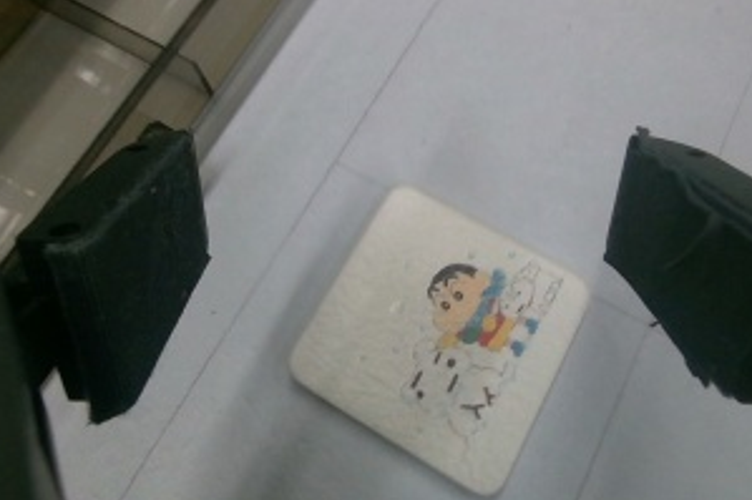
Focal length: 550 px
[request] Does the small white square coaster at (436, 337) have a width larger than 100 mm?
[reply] No
